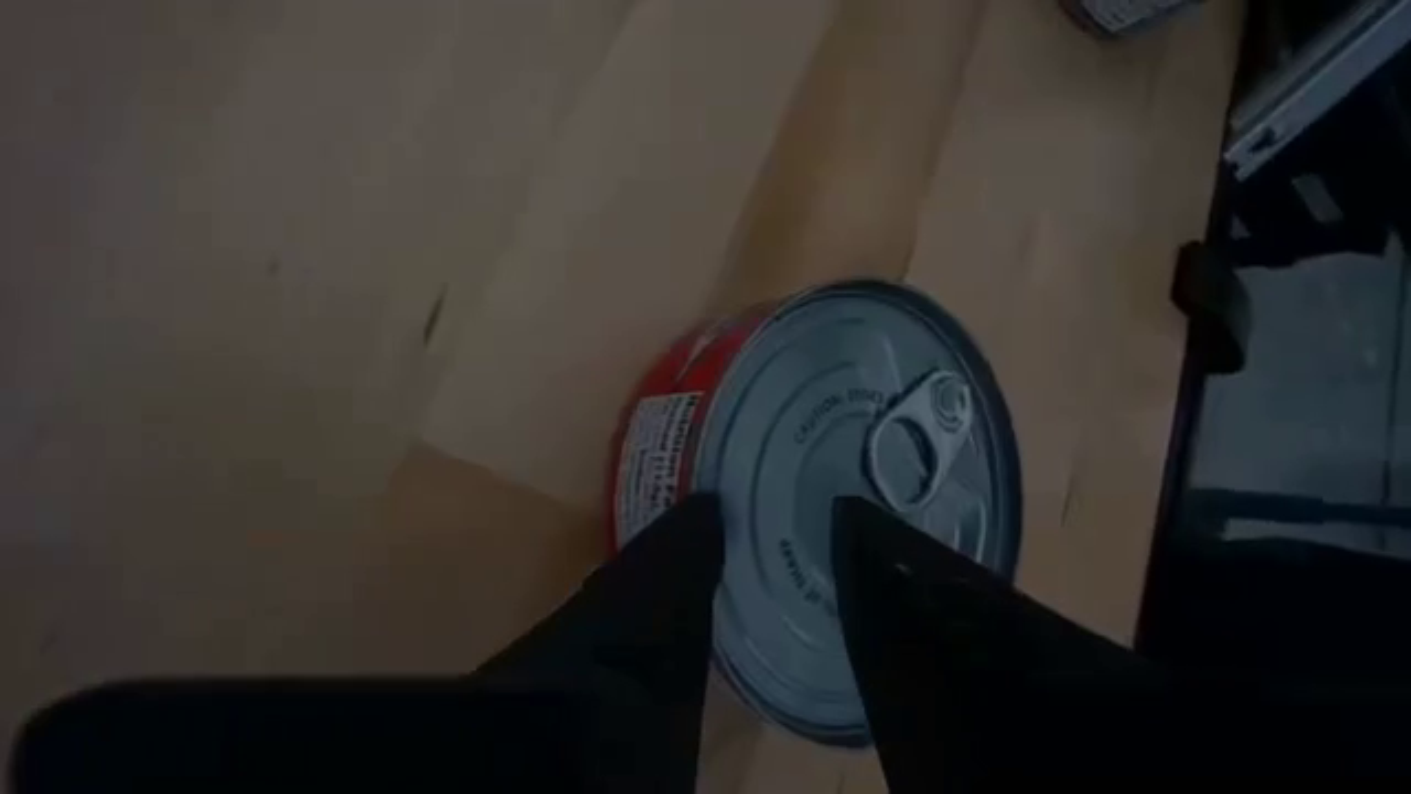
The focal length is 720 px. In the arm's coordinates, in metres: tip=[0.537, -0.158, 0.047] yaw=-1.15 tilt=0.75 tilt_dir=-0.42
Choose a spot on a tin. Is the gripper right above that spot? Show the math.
Tin: at (825, 398)
Going straight down, the gripper lands at: (767, 527)
Error right in the image ≈ 0.010 m
Error up in the image ≈ 0.021 m
Image right, in the arm's axes = (cos(yaw), sin(yaw)) = (cos(-1.15), sin(-1.15)) = (0.408, -0.913)
Image up, in the arm's axes = (-sin(yaw), cos(yaw)) = (0.913, 0.408)
Move = error right * image right + error up * image up = 0.010 * (0.408, -0.913) + 0.021 * (0.913, 0.408) = (0.023, -0.001) m
New position = tip + move = (0.537, -0.158) + (0.023, -0.001) = (0.560, -0.159) m
Length of the move = sqrt(0.023^2 + (-0.001)^2) = 0.023 m
Lined up (within 0.02 m)? 0.023 >= 0.02, so no
